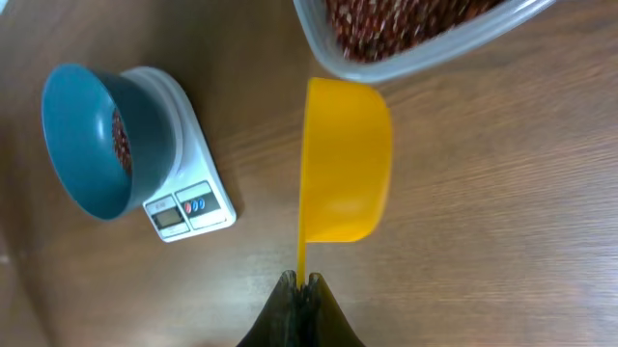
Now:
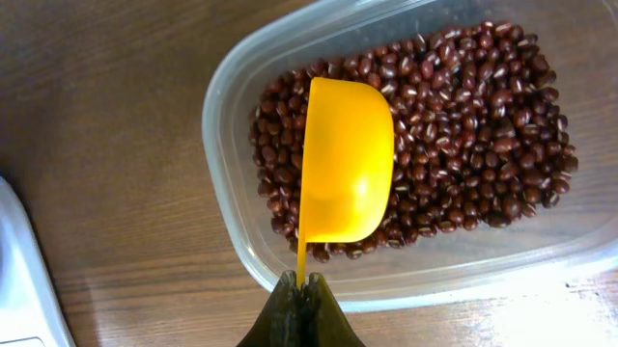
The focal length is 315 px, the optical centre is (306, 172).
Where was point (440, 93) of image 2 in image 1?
out of view
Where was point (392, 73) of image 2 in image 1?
out of view
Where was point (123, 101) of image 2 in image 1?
[240, 13]
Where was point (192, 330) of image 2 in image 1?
[297, 169]
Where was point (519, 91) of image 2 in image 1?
out of view
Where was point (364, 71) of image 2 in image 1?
out of view
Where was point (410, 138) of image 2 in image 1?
out of view
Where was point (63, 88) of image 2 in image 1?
[204, 15]
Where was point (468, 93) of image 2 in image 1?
out of view
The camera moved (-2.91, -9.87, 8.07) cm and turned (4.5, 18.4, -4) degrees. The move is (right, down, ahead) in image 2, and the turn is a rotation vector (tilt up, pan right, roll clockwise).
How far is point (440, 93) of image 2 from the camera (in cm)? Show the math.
In image 1: out of view, so can't triangulate
Depth by eye ≈ 13.9 cm
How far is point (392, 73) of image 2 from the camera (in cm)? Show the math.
In image 1: out of view, so can't triangulate
Depth by eye ≈ 13.8 cm
